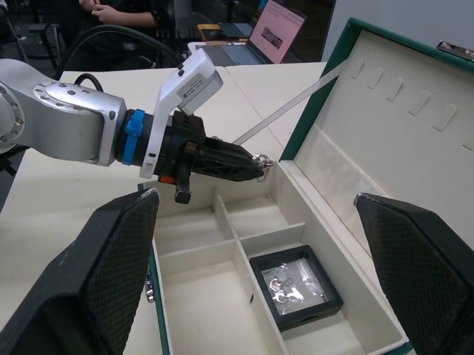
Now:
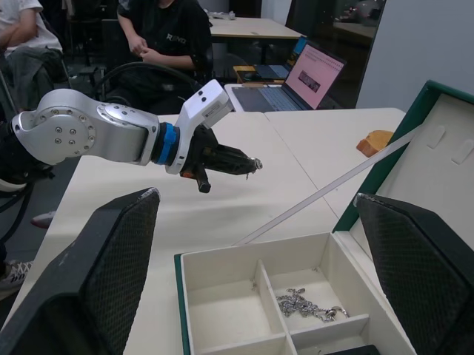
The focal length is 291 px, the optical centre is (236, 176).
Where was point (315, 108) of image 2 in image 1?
[277, 63]
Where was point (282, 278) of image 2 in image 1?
[237, 205]
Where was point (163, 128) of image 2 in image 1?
moved
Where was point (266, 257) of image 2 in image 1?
[220, 185]
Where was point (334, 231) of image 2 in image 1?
[280, 161]
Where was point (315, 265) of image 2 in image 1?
[266, 193]
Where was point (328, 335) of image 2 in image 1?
[272, 241]
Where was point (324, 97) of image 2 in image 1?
[286, 53]
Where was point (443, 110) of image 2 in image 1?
[363, 44]
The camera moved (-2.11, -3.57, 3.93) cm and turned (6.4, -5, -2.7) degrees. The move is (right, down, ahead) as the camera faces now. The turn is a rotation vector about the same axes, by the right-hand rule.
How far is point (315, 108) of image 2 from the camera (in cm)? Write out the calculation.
In image 1: (277, 63)
Lens distortion: small
With the camera's turn undone = (277, 63) rotated by (-6.4, 5, 2.7) degrees = (306, 100)
Shift in x = 306 − 315 = -9 px, too small to triangulate
Depth by eye ≈ 103.5 cm
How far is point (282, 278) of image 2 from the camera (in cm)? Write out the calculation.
In image 1: (237, 205)
Lens distortion: small
With the camera's turn undone = (237, 205) rotated by (-6.4, 5, 2.7) degrees = (261, 239)
Shift in y = 239 − 278 = -39 px
Pixels from centre = 239 − 176 = 63 px
Depth = (focal length × move down − pixels from centre × move ahead) / shift = (291 × (-3.57) − 63 × 3.93) / (-39) = (-1038.87 − 247.59) / (-39) = -1286.46 / (-39) = 33.0 cm
